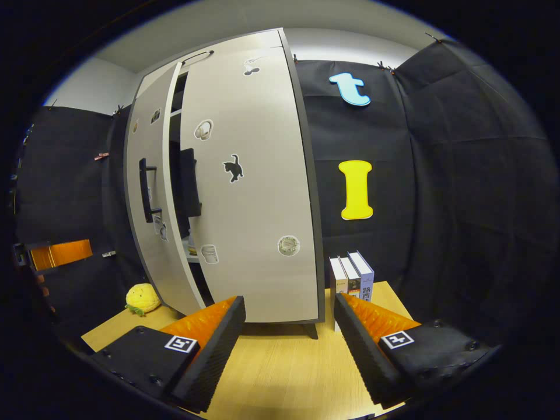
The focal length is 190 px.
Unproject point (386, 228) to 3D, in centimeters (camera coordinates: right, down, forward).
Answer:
(51.7, 9.9, 79.7)

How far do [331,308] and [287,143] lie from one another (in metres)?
0.624

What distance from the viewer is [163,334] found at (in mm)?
61

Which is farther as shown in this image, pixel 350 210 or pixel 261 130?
pixel 350 210

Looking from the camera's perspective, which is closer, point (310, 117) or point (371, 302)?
point (371, 302)

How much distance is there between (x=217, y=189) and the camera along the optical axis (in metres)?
0.339

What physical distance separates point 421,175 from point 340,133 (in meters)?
0.478

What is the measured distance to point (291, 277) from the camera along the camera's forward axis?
1.227 ft

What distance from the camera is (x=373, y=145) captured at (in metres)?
0.759

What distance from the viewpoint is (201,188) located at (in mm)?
337

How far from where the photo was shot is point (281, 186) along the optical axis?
34.6 centimetres

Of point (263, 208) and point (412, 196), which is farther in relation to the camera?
point (412, 196)

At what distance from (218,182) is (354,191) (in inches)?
24.48

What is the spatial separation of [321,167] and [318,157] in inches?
1.93

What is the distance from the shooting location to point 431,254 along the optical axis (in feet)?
2.172

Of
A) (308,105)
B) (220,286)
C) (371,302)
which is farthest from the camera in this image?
(308,105)

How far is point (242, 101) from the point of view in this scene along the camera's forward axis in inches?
12.57

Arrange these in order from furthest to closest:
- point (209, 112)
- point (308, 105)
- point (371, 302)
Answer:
point (308, 105) > point (371, 302) > point (209, 112)

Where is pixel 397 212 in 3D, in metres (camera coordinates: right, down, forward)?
(0.581, 0.011, 0.792)

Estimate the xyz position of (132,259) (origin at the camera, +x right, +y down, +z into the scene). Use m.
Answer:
(-0.768, 0.283, 0.701)

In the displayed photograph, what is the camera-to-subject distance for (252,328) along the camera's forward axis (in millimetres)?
507

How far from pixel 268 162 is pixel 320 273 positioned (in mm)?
283

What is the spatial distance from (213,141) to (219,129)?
3.0 centimetres
